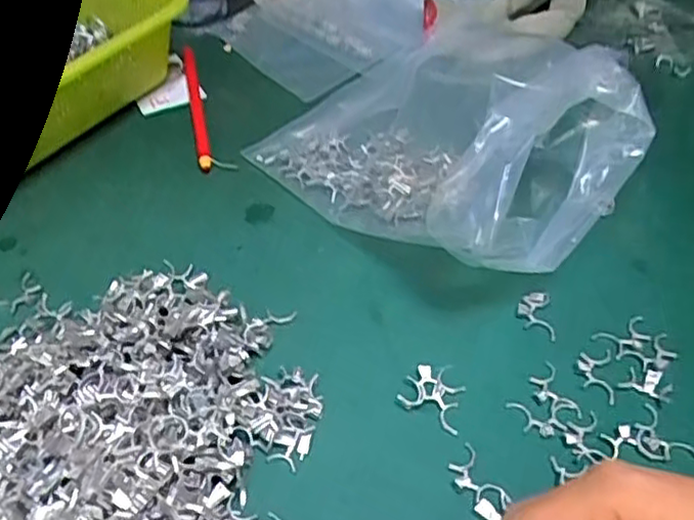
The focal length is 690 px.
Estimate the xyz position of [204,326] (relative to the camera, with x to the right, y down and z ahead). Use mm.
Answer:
(-79, 36, 380)

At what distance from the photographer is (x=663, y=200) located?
0.479m

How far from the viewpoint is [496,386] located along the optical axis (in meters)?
0.370

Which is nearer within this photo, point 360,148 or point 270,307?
point 270,307

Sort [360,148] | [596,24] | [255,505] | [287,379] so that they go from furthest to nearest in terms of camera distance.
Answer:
[596,24] > [360,148] > [287,379] > [255,505]

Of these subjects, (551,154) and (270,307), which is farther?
(551,154)

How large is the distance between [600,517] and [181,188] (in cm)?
35.0

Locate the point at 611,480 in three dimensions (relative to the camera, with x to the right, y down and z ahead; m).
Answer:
(0.092, 0.077, 0.240)

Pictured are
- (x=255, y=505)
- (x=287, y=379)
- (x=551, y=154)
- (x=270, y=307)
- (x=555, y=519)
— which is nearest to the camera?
(x=555, y=519)

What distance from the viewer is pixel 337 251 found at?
1.448ft

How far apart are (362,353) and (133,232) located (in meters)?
0.178

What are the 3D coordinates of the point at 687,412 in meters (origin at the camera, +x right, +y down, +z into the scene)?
(0.177, 0.079, 0.359)

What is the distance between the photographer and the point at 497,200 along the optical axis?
0.349m

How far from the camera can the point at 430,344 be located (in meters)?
0.387

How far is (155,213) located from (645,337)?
319mm

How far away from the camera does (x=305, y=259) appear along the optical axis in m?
0.442

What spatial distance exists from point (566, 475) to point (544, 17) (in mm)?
429

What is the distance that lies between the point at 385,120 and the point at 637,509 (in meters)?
0.340

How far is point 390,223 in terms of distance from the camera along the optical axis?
44.6 cm

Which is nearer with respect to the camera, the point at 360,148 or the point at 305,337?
the point at 305,337

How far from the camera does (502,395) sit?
367 millimetres

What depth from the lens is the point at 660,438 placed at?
34.6 centimetres

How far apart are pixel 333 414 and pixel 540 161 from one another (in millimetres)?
218
